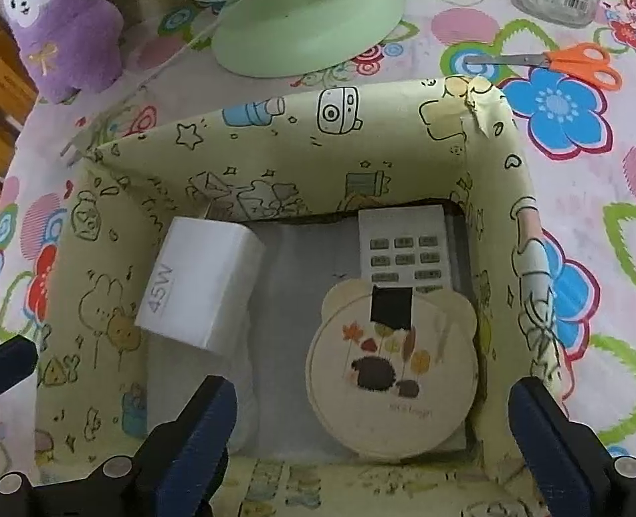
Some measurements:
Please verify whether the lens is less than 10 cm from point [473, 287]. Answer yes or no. no
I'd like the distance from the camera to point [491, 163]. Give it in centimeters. 14.0 cm
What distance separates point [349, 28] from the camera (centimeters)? 28.6 cm
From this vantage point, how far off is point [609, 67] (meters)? 0.238 m
